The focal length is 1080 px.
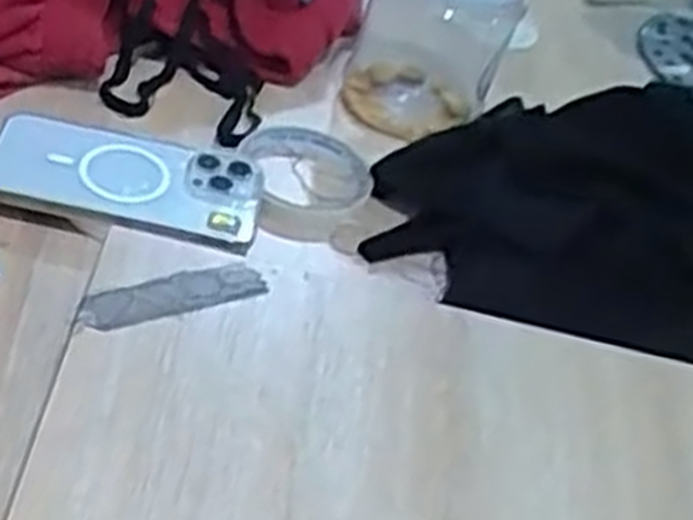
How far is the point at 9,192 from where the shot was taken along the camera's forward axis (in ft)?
1.952

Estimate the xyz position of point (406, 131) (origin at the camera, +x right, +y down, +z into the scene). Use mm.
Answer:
(36, -87, 768)

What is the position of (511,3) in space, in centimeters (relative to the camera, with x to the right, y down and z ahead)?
(9.7, -16.0, 73.0)

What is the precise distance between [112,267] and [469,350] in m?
0.181

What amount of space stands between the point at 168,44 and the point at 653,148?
0.315m

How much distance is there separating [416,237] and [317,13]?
204mm

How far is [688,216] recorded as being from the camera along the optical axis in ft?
2.301

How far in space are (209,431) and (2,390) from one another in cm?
11.6

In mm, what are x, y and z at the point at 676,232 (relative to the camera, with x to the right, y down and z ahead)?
(185, -15, 702)

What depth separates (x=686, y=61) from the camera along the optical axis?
96.0 cm

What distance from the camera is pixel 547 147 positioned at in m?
0.726

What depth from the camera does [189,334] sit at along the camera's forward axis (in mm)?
523

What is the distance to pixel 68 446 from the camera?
0.453m

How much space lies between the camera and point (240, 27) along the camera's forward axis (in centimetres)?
76.3

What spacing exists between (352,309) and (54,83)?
0.286 meters

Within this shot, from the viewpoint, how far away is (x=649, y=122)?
2.323 feet

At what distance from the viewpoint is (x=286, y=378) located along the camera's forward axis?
51.9 cm
